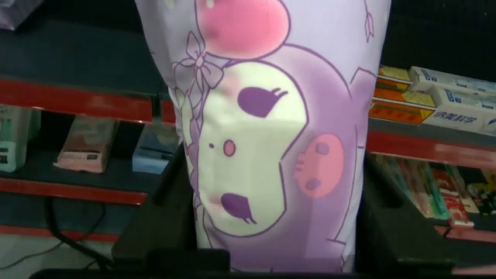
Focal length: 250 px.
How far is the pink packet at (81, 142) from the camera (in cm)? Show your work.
True size ≈ 12.7 cm
Edge pixels: (66, 138), (109, 150)
Size in the image = √((109 − 66)² + (150 − 138)²) = 45 px
Depth = focal length × true size / size in the image = 250 × 12.7 / 45 = 70.6 cm
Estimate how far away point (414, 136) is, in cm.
39.9
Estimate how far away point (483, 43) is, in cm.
59.7
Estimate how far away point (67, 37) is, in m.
0.400
